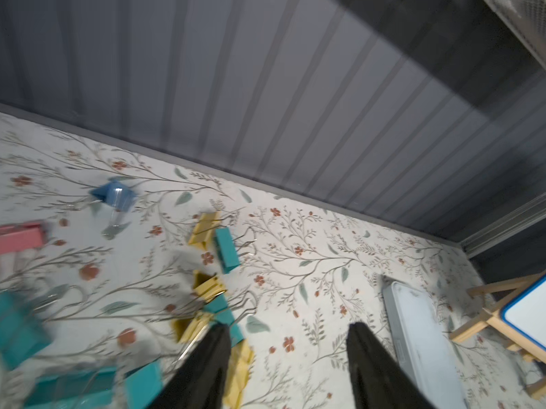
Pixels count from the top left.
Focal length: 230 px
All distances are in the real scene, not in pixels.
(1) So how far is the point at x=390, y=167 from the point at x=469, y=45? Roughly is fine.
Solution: Approximately 21 cm.
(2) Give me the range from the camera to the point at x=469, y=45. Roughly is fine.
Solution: Approximately 31 cm.
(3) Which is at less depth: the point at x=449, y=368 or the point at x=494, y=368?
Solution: The point at x=449, y=368.
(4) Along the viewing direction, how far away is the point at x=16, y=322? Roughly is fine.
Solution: Approximately 19 cm.
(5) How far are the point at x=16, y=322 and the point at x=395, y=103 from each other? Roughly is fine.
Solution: Approximately 49 cm.
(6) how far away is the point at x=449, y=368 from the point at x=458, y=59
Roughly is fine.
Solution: Approximately 42 cm.
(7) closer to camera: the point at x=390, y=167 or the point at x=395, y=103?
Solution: The point at x=395, y=103.
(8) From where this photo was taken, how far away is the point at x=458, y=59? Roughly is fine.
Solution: Approximately 32 cm.
